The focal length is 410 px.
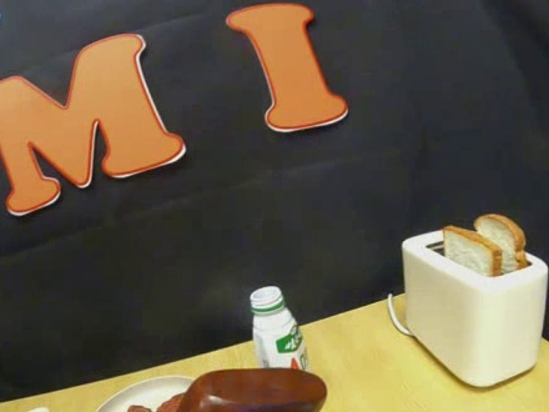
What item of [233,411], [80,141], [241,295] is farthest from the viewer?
[241,295]

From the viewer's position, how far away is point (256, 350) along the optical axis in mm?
439

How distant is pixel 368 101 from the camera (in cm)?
73.3

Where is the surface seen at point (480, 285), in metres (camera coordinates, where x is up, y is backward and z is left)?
(-0.078, -0.384, -0.225)

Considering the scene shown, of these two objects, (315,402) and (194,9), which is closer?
(315,402)

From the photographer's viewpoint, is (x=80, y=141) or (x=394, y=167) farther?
(x=394, y=167)

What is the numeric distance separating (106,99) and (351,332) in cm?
62.2

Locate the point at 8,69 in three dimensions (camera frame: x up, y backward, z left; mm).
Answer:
(340, -609, 470)

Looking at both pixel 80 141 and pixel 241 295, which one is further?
pixel 241 295

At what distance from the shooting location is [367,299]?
78.3 cm

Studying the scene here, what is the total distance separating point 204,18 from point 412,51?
1.323 ft

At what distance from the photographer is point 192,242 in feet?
2.334

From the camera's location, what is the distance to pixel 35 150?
641 millimetres

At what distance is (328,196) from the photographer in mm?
743

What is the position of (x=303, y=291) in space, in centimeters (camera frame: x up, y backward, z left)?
(-18.4, -75.8, -5.9)

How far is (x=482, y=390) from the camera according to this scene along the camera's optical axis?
15.85 inches

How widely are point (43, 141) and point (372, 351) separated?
0.691 m

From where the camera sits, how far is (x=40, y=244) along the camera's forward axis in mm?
662

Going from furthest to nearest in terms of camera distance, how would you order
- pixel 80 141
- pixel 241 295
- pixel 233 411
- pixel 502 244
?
pixel 241 295 → pixel 80 141 → pixel 502 244 → pixel 233 411

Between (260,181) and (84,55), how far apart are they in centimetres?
41.9

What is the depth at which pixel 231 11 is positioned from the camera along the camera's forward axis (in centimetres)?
67.5

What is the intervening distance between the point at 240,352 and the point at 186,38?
65.2 centimetres

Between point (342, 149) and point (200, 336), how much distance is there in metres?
0.492
